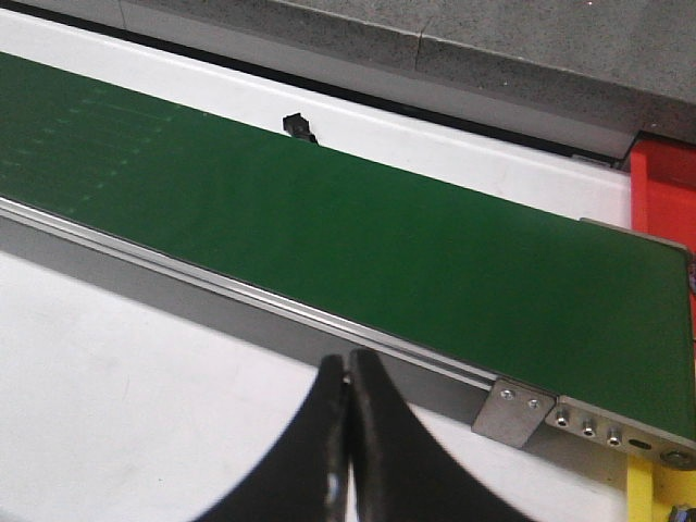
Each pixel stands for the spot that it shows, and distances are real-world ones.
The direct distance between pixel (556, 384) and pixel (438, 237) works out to 12.1 cm.
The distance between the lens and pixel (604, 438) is 29.9 cm.
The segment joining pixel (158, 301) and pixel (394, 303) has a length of 18.2 cm.
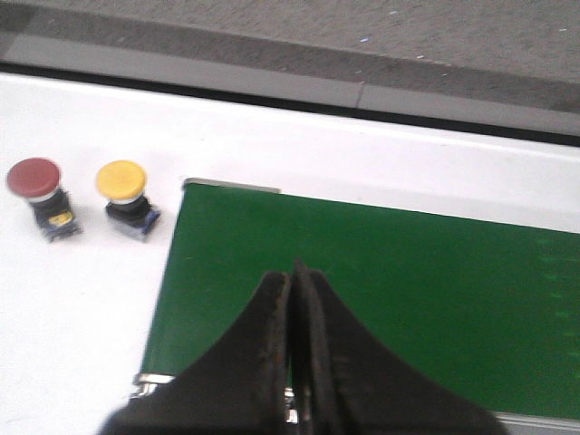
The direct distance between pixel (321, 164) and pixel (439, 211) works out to 13.2 cm.
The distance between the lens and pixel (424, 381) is 6.8 cm.
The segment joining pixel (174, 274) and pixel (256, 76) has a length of 25.6 cm.
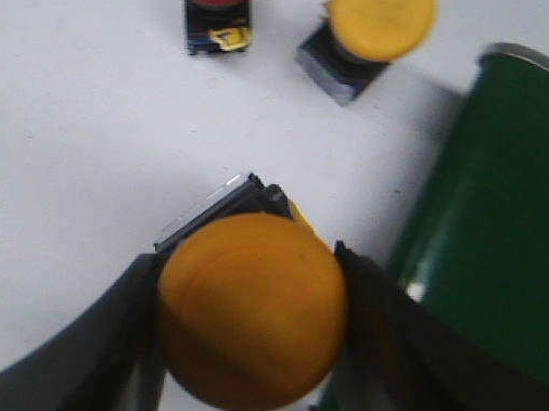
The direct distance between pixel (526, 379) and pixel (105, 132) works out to 21.9 cm.
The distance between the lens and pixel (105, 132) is 25.3 cm.
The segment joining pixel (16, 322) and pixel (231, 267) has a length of 18.7 cm.
